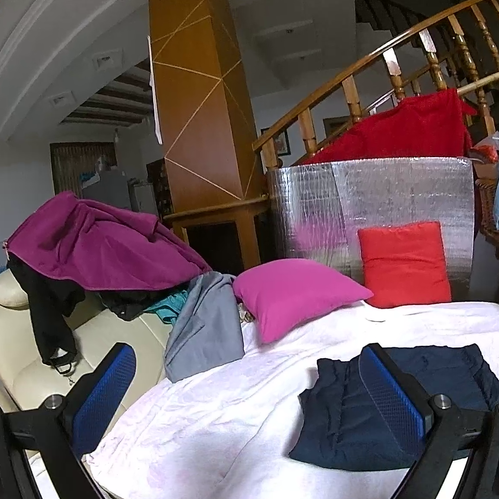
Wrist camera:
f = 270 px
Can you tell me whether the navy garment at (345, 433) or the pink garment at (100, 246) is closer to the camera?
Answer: The navy garment
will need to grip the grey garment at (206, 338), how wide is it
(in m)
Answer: 0.233 m
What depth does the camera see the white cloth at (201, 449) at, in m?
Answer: 0.490 m
